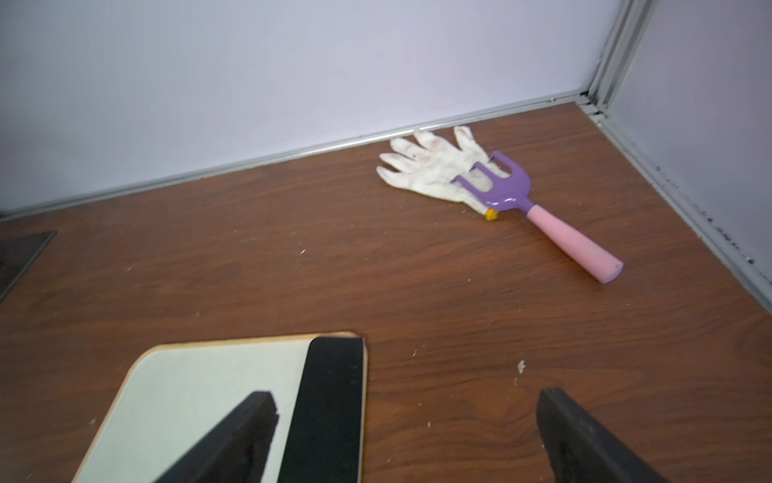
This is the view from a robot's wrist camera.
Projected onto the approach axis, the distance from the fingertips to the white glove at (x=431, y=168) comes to 36.1 centimeters.
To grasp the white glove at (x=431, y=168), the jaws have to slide right.
